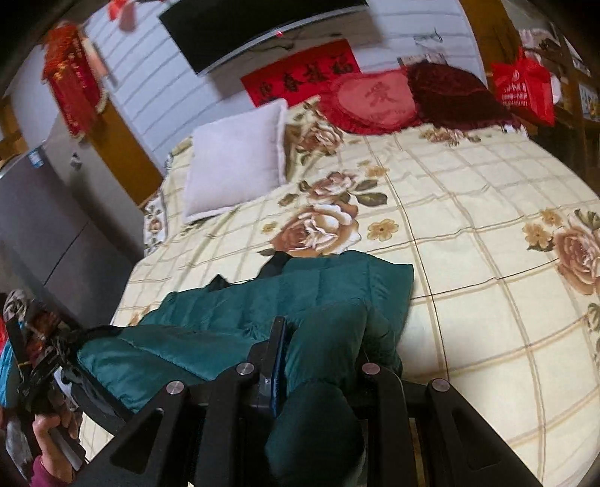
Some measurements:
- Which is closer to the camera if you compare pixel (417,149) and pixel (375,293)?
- Pixel (375,293) is closer to the camera.
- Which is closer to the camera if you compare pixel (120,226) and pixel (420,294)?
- Pixel (420,294) is closer to the camera.
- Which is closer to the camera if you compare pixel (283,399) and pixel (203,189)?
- Pixel (283,399) is closer to the camera.
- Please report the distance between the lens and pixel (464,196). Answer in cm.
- About 33.1 centimeters.
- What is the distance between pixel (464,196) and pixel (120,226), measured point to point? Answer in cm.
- About 205.5 centimeters.
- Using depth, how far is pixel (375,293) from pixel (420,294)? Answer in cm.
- Around 8.7 centimeters, point to point.
